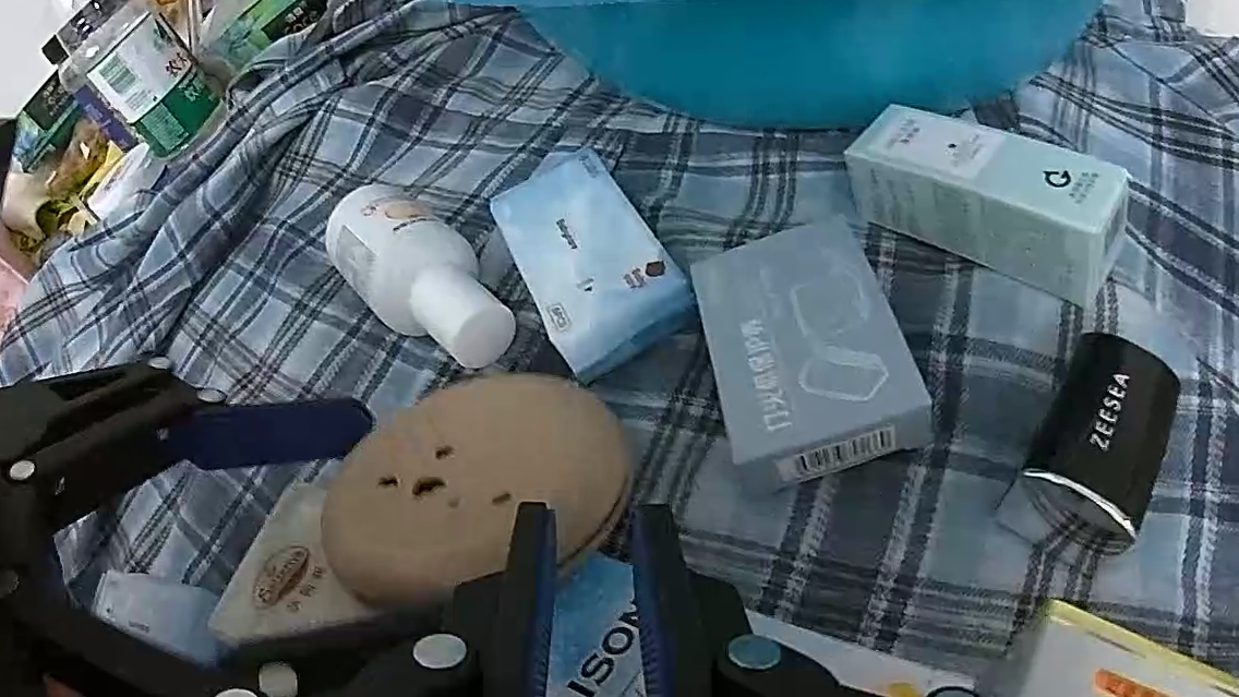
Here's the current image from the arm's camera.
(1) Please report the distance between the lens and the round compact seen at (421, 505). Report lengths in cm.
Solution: about 15.0 centimetres
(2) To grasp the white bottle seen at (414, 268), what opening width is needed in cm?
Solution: about 3.8 centimetres
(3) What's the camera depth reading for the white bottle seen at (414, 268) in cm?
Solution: about 20.6 centimetres
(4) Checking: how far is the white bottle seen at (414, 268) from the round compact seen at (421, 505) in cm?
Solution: about 8.5 centimetres
